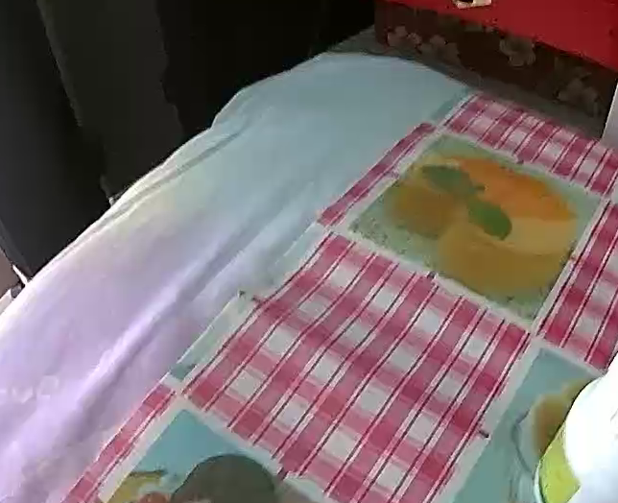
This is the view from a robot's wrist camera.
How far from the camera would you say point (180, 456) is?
24.6 cm
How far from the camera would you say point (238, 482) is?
23.8 cm
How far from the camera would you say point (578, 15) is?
43.5 cm
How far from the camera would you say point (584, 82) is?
53.7 cm
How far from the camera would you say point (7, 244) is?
59.7 cm
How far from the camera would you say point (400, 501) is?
23.0 cm
